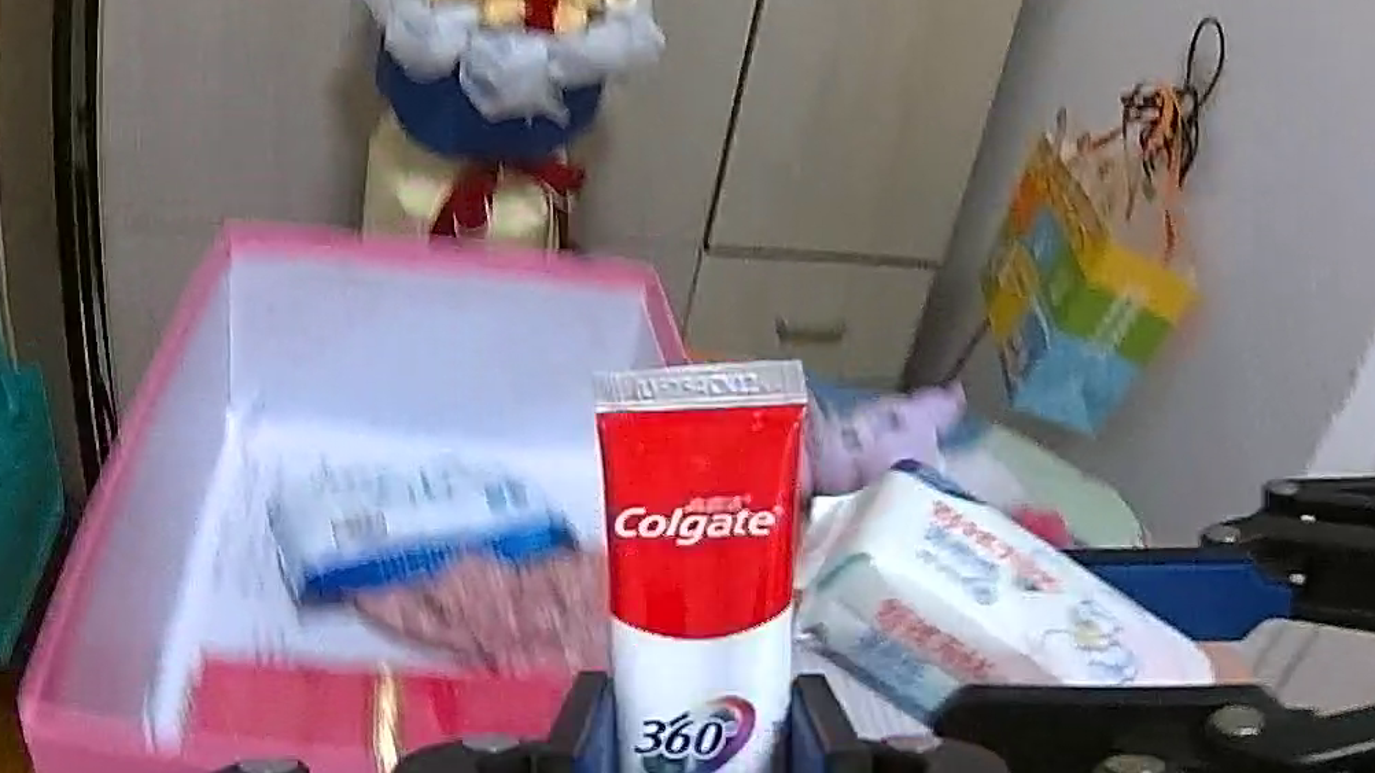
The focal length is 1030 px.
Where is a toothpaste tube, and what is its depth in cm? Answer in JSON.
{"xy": [700, 451], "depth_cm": 14.3}
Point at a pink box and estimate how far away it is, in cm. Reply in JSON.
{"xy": [305, 339], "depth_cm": 46.9}
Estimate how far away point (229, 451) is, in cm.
46.8
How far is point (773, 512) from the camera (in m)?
0.15
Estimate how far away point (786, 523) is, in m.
0.15
